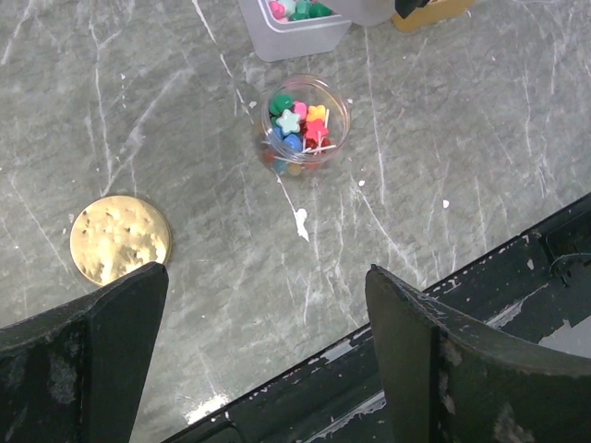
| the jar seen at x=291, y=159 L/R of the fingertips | Right |
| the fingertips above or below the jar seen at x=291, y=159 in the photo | Below |
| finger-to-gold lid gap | 23.9 centimetres |
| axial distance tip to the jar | 20.4 centimetres |
